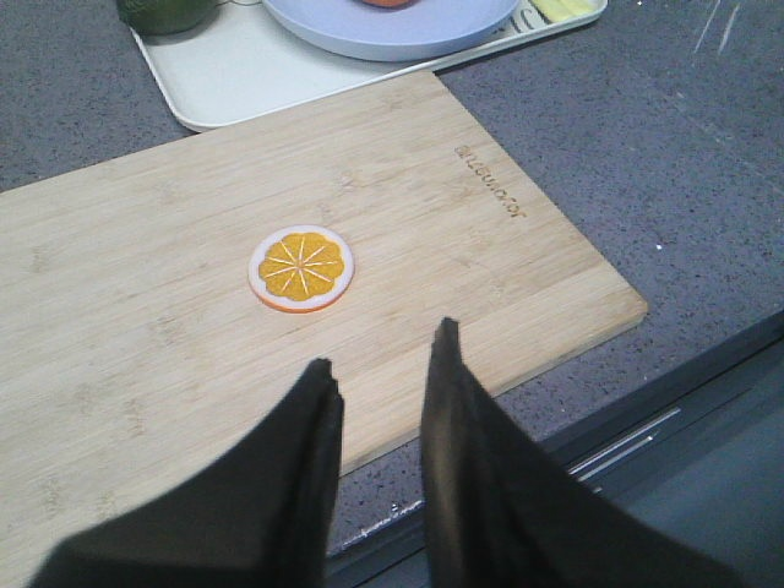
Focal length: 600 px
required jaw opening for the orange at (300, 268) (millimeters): 57
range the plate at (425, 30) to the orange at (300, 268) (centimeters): 27.1
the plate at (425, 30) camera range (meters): 0.498
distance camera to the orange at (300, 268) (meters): 0.329
